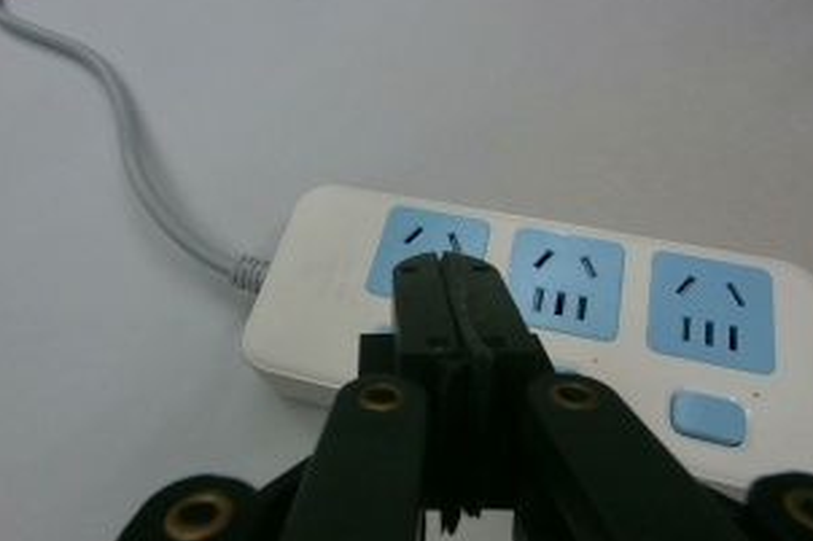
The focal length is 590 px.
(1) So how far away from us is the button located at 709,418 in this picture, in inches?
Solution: 6.1 in
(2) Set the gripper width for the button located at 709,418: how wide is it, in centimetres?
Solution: 1.2 cm
